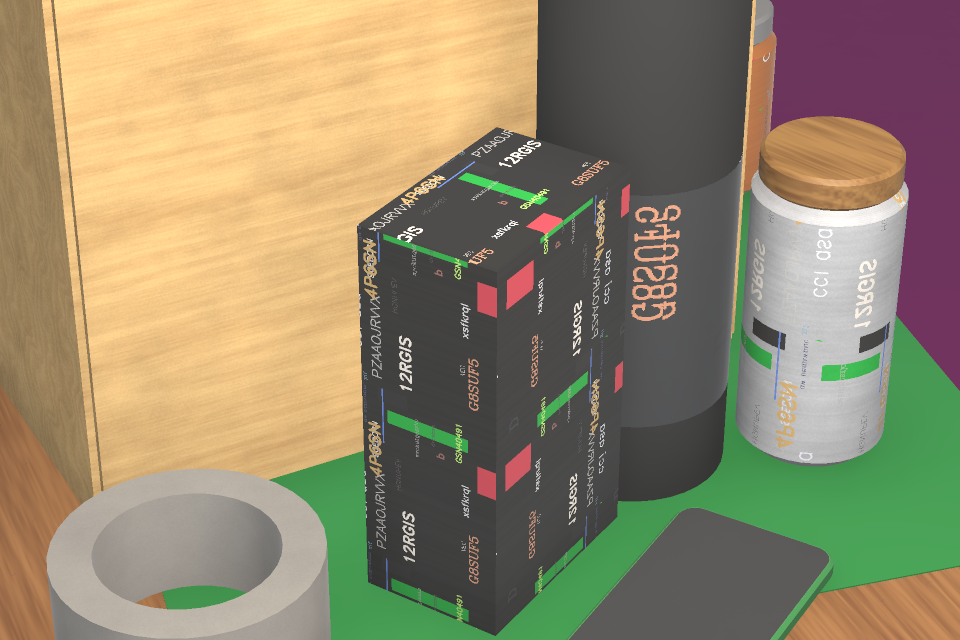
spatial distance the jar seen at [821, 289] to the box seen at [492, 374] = 185 mm
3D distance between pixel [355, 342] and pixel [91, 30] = 207 mm
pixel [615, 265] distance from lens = 978 mm
